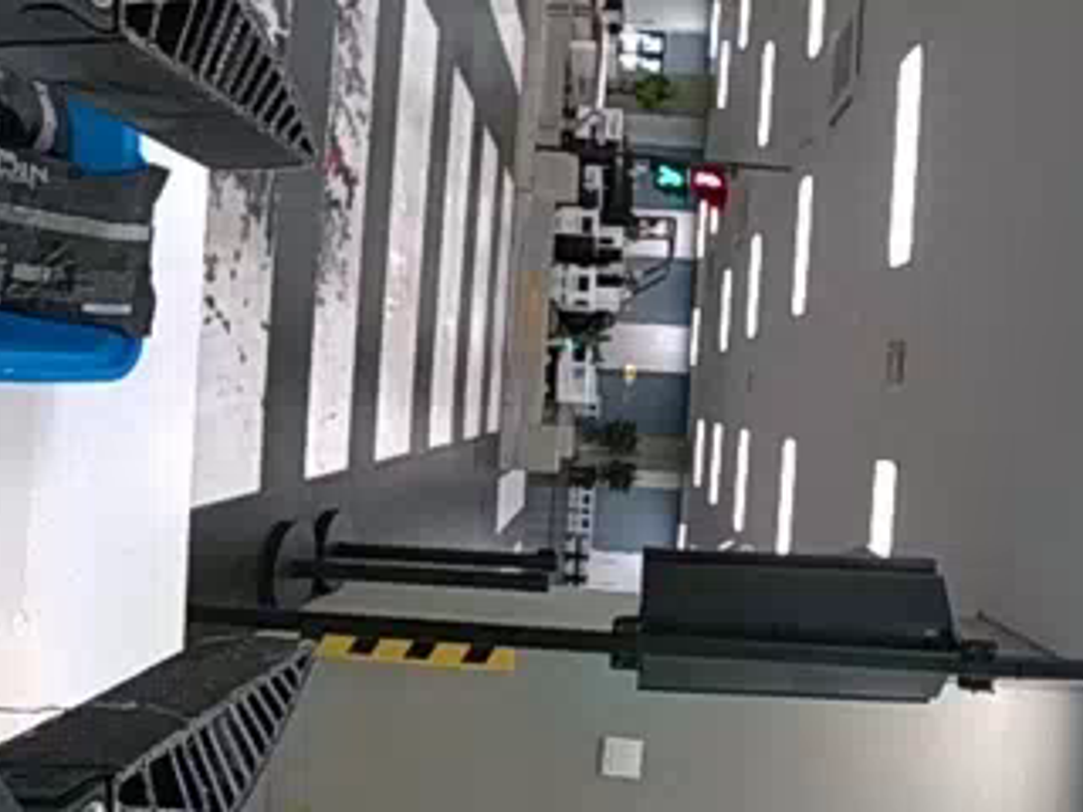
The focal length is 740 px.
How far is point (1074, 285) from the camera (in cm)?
264.0
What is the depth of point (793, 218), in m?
7.06
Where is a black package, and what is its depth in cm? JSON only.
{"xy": [65, 221], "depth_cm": 35.2}
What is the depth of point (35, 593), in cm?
43.0
